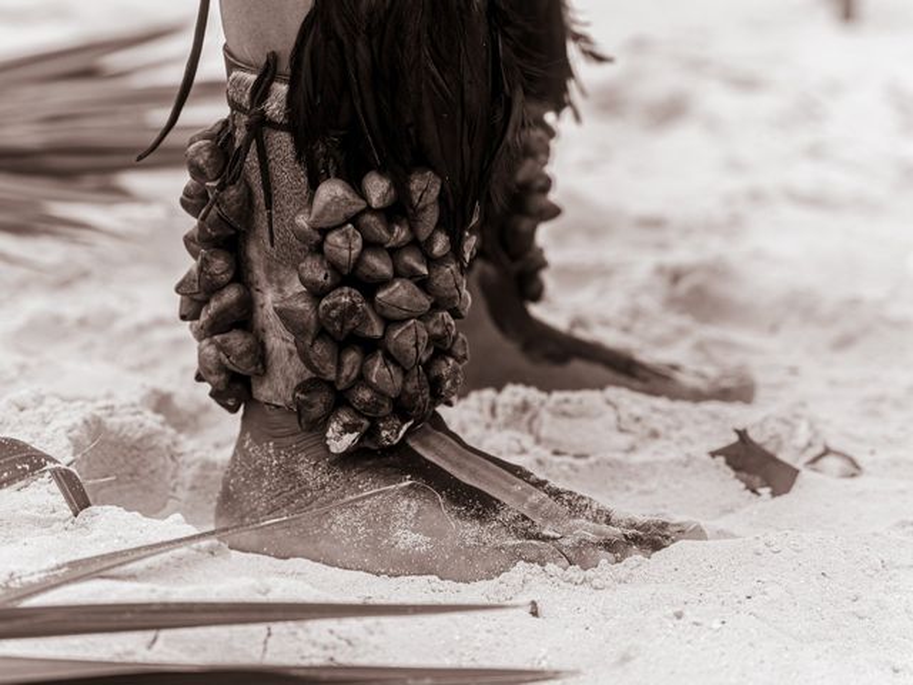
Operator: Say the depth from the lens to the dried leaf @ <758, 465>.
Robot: 46.7 inches
